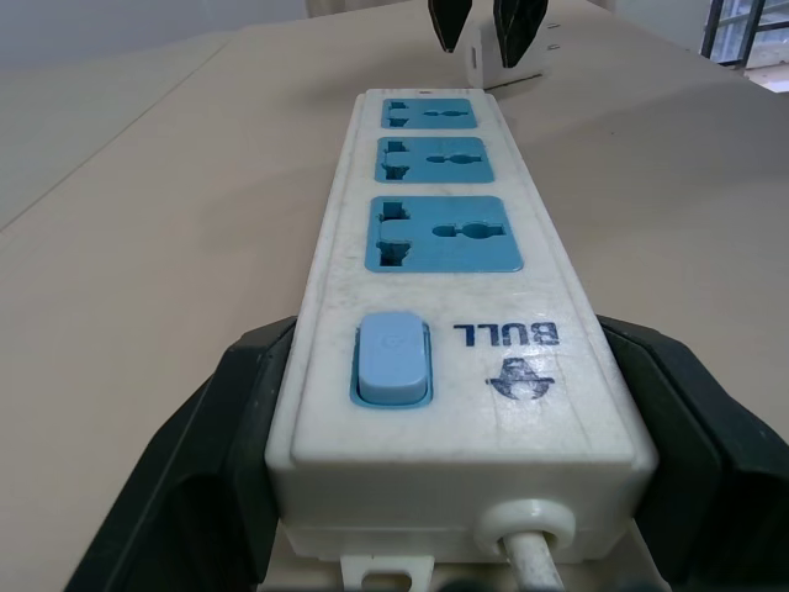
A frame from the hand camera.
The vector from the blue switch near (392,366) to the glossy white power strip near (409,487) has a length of 1.7 cm.
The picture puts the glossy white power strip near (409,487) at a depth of 6.8 cm.
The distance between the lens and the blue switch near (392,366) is 7.2 cm.
